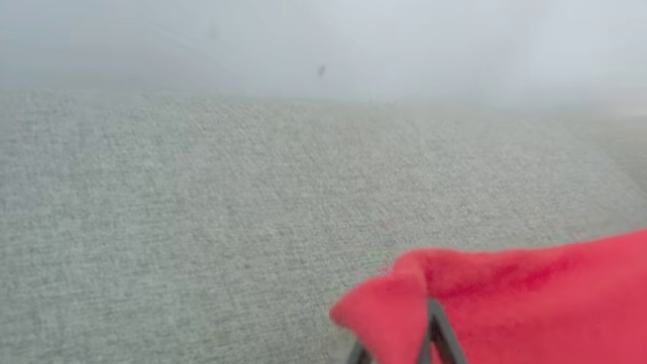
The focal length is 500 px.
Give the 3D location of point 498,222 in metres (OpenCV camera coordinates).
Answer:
(0.081, 0.018, 0.225)

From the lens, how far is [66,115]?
0.21 m

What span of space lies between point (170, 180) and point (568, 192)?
20.0cm

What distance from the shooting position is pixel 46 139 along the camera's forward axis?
200mm

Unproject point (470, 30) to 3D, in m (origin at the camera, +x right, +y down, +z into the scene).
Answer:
(0.123, -0.126, 0.420)

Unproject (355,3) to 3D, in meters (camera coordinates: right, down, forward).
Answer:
(0.025, -0.128, 0.375)

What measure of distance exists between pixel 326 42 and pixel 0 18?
0.664 ft

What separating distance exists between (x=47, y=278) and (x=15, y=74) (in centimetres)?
24.7

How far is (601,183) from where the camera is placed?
27.8 centimetres

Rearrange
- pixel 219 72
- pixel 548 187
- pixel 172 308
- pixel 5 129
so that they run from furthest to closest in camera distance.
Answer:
1. pixel 219 72
2. pixel 548 187
3. pixel 5 129
4. pixel 172 308

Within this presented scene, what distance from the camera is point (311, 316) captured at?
0.16m

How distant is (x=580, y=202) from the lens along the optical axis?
10.13 inches

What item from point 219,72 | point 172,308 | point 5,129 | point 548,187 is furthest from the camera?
point 219,72

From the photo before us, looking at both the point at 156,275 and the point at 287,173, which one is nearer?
the point at 156,275

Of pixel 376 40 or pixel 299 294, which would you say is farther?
pixel 376 40

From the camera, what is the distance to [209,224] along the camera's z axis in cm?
18.5

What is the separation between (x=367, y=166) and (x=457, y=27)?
0.23m

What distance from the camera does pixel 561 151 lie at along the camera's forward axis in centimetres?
29.1

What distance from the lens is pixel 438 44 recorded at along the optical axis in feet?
1.38

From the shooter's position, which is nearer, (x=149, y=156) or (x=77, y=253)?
(x=77, y=253)

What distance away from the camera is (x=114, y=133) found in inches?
8.28

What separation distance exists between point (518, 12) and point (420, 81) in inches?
3.86

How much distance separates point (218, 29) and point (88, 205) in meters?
0.22
